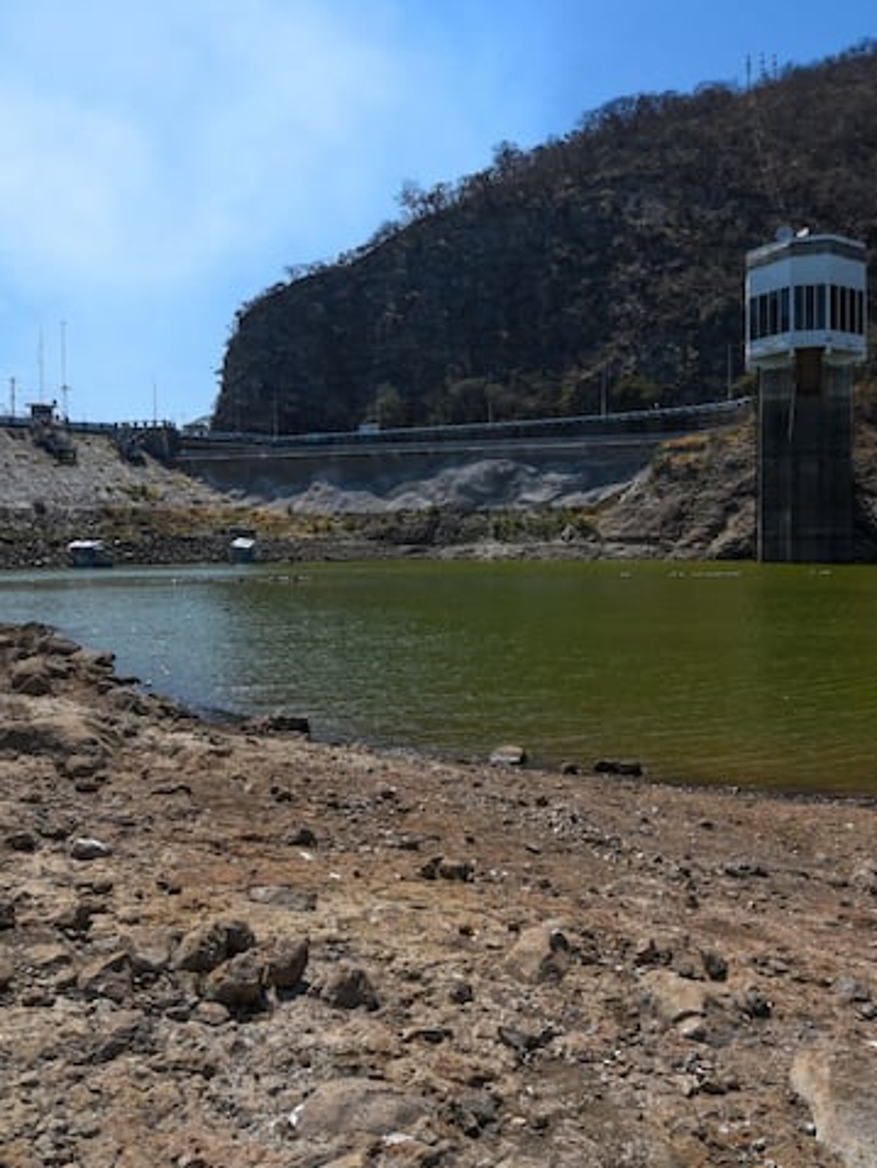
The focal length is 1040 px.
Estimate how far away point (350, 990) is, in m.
5.695
